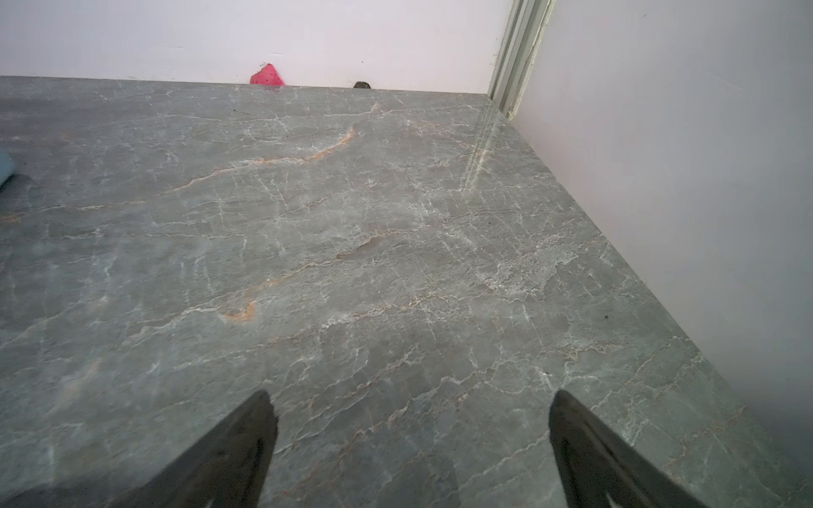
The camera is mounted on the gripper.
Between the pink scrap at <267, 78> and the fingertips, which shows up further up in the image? the pink scrap at <267, 78>
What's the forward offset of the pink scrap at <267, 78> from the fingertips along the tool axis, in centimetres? 33.6 cm
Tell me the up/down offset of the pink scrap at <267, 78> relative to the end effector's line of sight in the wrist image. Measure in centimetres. 10.4 cm up
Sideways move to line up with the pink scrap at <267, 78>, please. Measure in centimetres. 17.8 cm to the left
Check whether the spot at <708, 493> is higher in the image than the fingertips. no
